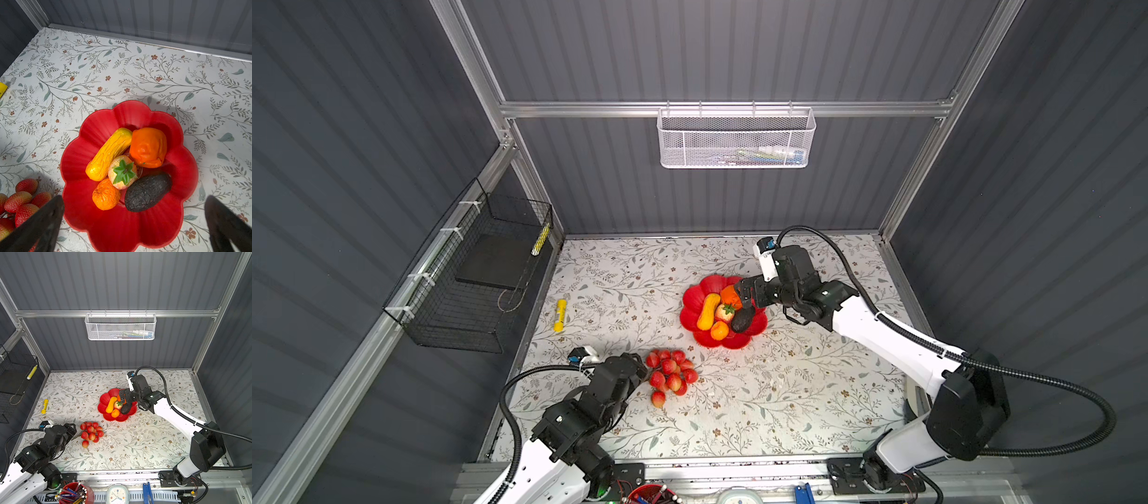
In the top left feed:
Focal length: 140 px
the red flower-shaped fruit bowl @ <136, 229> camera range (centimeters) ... 23.4
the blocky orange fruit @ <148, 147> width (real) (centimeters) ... 6.6
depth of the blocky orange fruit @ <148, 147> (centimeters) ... 24.3
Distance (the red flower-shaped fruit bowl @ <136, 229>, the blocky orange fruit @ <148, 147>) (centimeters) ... 12.7
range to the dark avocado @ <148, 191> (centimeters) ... 23.4
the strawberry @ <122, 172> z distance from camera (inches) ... 9.2
